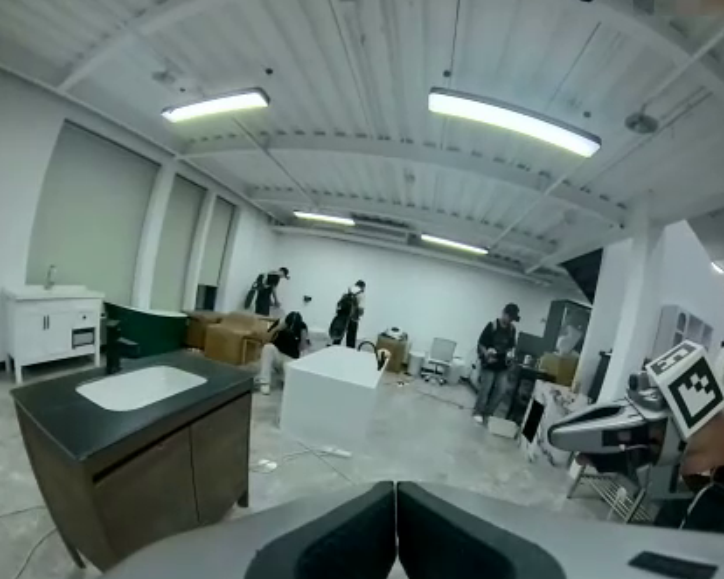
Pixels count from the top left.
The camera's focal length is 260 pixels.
Which is the closer of the two, point 331,471 or point 429,209? point 331,471
how far away is point 341,118 from the camera in this shot
(in meters) 2.45
I want to know how far point 612,305 is from point 621,457. (in meters) 3.32
is point 621,457 behind point 612,305 depth-wise
True or false? False.
Point 443,153 vs point 382,280: is the first one nearer the camera? True or false? True.
how far is point 443,153 from point 382,280 in real life
(in meters) 2.78
